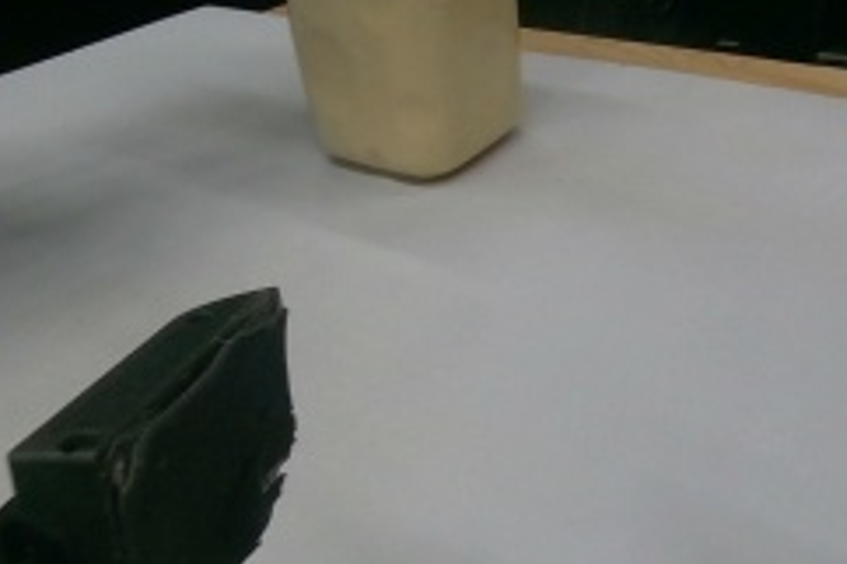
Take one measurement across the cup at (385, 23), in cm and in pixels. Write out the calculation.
True size ~ 9.9 cm
Opposite edges: (292, 33), (515, 11)
Size in pixels = sqrt((515 - 292)**2 + (33 - 11)**2) = 224 px
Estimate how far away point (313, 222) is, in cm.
32.9
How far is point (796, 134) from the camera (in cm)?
36.5
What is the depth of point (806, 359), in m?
0.235
